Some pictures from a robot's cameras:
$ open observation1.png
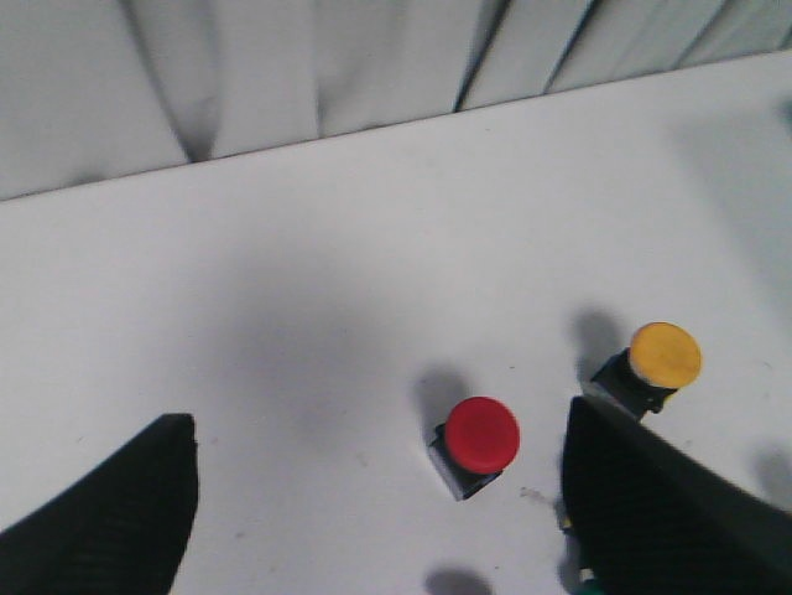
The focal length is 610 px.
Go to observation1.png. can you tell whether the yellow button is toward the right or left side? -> right
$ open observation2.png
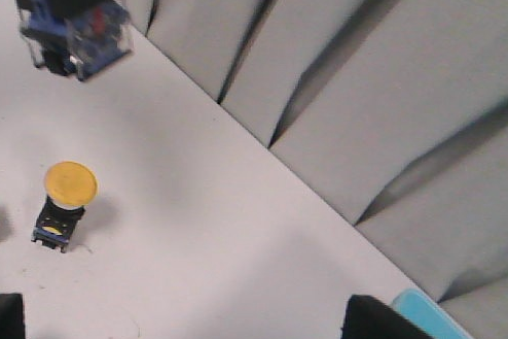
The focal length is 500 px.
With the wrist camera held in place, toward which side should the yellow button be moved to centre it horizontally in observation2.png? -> right
